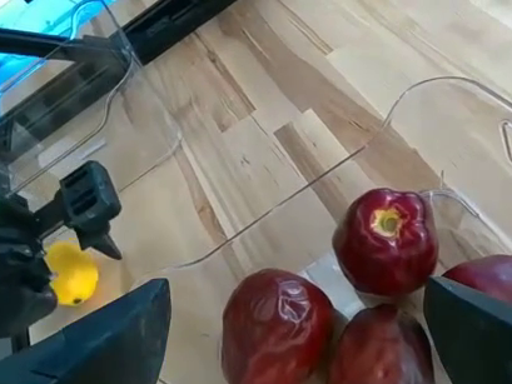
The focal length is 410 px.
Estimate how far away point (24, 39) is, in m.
0.450
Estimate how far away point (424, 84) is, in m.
0.363
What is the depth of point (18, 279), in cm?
26.1
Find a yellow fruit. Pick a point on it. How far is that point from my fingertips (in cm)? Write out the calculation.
Where the fingertips would meet: at (306, 297), depth ≈ 10.9 cm
Yellow fruit: at (71, 263), depth ≈ 38.0 cm
Ahead = object depth − fingertip depth = 38.0 − 10.9 = 27.1 cm
Right of the fingertips ≈ -19.4 cm
Down from the fingertips ≈ 1.5 cm
Total distance = √(ahead² + right² + down²) = √(27.1² + (-19.4)² + 1.5²) = 33.4 cm
